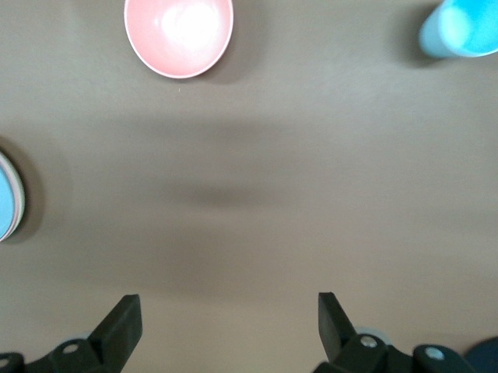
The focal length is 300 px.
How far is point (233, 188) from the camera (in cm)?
46.2
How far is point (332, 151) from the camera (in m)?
0.428
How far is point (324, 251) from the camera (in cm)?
46.6
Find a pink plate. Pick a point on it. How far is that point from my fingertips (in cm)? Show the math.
Where the fingertips would meet: at (231, 297), depth: about 16.4 cm
Pink plate: at (179, 36), depth: about 41.4 cm
Forward = object depth - fingertip depth = 41.4 - 16.4 = 25.0 cm
Right of the fingertips: about -8.8 cm
Down from the fingertips: about -26.9 cm
Straight-line distance = sqrt(forward^2 + right^2 + down^2) = sqrt(25.0^2 + (-8.8)^2 + (-26.9)^2) = 37.8 cm
